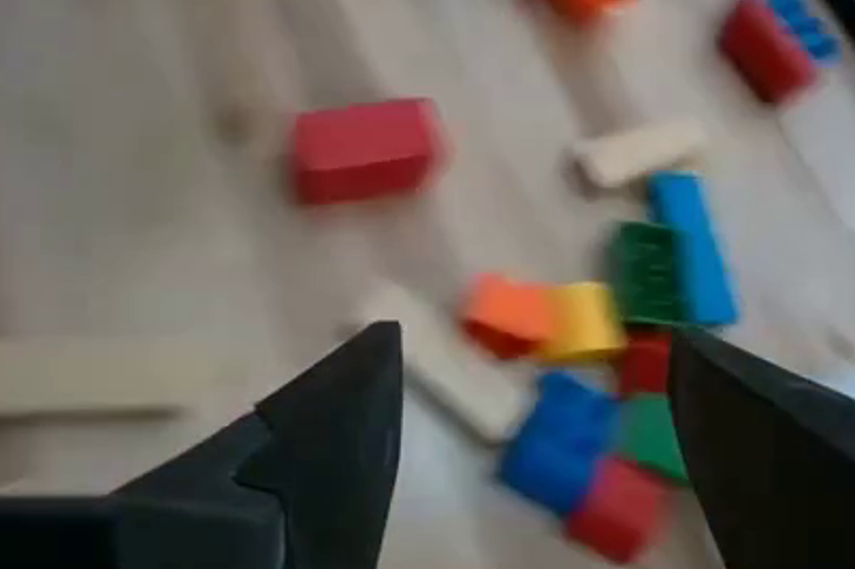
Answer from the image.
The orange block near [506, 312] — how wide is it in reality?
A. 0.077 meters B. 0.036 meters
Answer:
B. 0.036 meters
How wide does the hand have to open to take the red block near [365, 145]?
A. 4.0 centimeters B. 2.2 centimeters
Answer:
A. 4.0 centimeters
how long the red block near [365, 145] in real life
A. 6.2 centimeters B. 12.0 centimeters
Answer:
A. 6.2 centimeters
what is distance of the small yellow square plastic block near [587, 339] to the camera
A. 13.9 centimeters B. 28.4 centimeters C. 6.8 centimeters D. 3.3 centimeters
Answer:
B. 28.4 centimeters
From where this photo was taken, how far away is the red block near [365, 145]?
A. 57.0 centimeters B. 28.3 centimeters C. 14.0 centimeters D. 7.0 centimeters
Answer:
B. 28.3 centimeters
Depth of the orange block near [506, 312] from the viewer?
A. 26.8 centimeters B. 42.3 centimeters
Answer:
A. 26.8 centimeters
